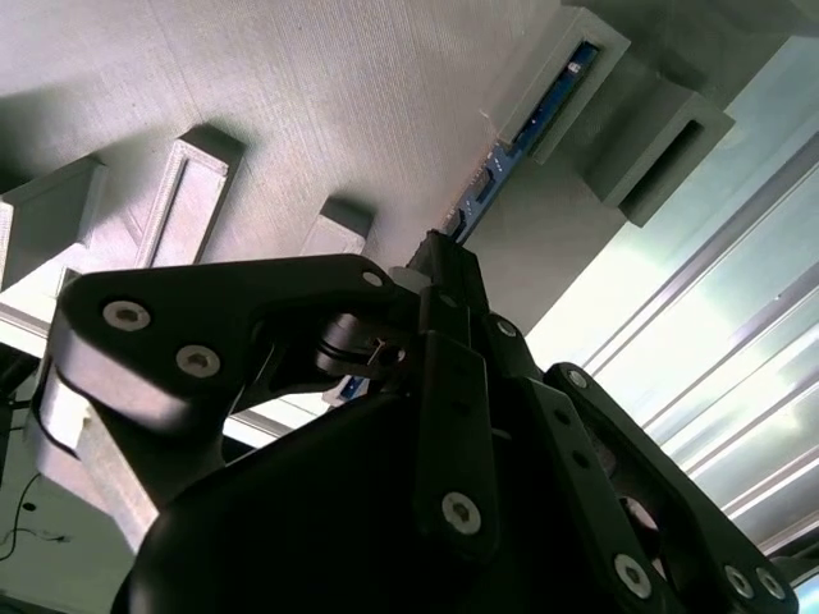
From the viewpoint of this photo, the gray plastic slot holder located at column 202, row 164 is 15.3cm away.
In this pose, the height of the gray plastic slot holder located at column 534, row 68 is 2.7cm.
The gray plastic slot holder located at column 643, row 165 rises 2.7cm from the table.
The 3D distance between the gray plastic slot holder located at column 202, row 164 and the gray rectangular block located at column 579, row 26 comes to 11.0cm.
